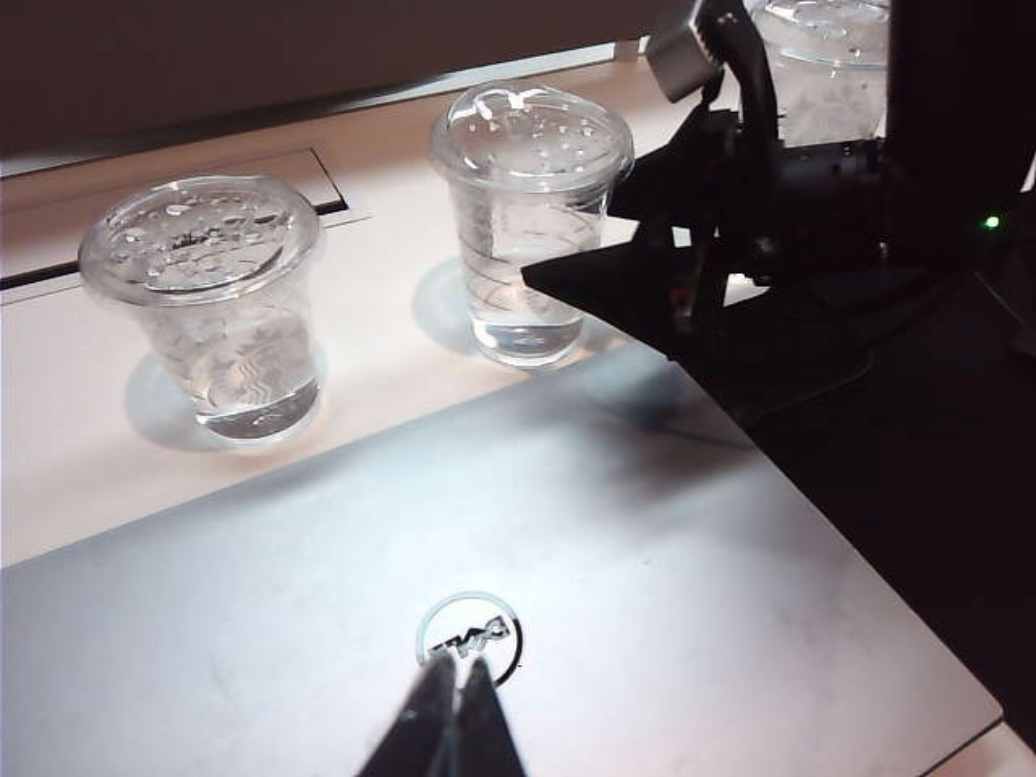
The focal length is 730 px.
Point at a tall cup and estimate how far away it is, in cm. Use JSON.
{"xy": [530, 154], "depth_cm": 32.8}
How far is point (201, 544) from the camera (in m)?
0.307
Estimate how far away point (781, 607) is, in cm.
29.5
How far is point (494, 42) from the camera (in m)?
0.627
